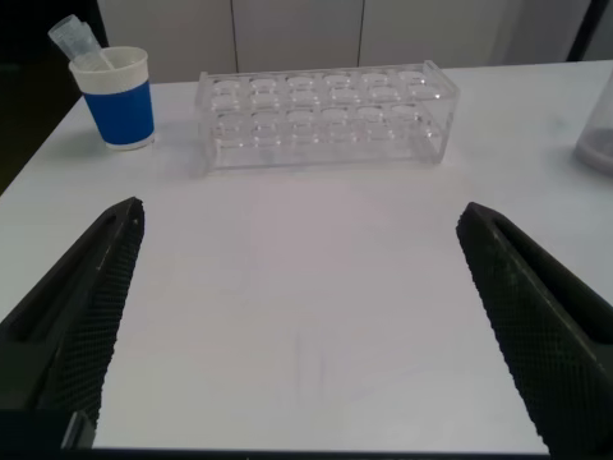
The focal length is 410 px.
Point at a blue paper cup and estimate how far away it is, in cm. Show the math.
Location: (114, 88)
Edge pixels: (103, 50), (143, 144)
Apparent span = sqrt((143 - 103)**2 + (144 - 50)**2) = 102 px
True span ~ 10.4 cm
Distance = focal length * true span / apparent span = 410 * 10.4 / 102 = 41.8 cm
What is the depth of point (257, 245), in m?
0.331
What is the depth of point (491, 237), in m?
0.102
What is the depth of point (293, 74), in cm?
41.8
